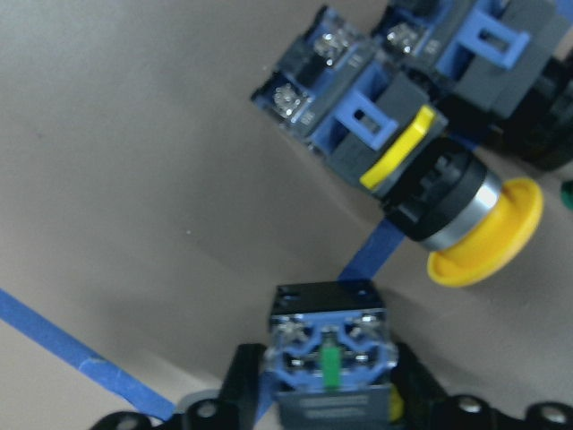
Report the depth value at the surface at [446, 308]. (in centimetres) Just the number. 14.7
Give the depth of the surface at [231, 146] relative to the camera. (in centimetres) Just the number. 14.0
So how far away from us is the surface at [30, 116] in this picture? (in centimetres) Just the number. 13.9
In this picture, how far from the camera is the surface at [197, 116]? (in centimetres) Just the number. 13.8
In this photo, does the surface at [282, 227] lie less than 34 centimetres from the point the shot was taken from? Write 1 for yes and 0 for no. 1
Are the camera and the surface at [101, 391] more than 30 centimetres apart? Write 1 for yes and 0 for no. 0
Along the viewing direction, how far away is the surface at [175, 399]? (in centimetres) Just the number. 15.4
